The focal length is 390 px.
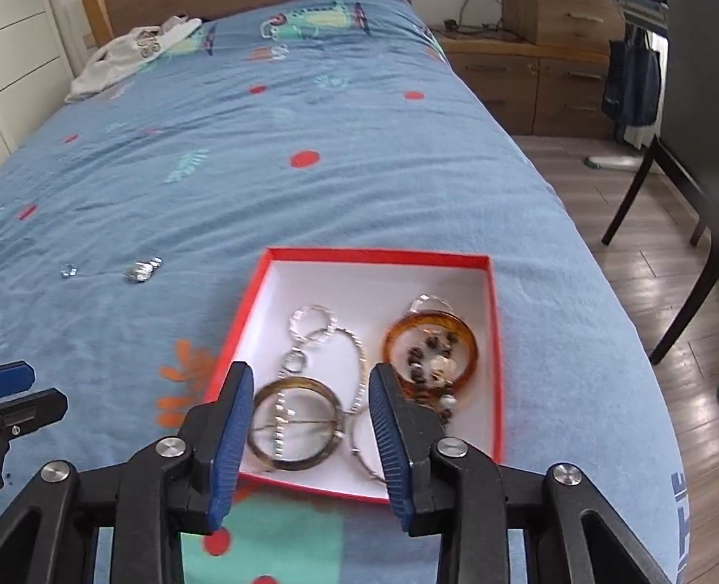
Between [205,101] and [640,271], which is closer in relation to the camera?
[205,101]

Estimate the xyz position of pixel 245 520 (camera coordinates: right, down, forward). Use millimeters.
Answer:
(-73, 158, 229)

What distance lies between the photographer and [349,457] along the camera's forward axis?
0.262m

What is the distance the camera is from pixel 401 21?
112.0 centimetres

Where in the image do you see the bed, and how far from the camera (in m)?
(238,170), 0.536 m

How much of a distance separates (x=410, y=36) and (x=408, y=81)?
507mm

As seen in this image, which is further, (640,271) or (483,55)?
(483,55)

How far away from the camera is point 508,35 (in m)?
1.356

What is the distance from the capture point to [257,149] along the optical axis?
1.886 feet

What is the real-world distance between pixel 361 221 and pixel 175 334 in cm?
22.8

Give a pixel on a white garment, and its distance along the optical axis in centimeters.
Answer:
(130,58), 111.5 centimeters

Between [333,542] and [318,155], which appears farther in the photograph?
[318,155]

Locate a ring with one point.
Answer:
(68, 270)

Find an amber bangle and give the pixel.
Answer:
(431,351)

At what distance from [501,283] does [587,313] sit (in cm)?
9.1

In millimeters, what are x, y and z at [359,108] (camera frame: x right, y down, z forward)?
(6, -332, 659)

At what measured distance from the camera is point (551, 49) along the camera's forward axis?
4.061 feet

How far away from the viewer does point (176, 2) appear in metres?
1.287

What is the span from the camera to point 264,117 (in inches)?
26.09

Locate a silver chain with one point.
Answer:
(318, 332)

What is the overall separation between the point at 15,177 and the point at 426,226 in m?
1.006

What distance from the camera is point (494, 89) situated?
1393 mm
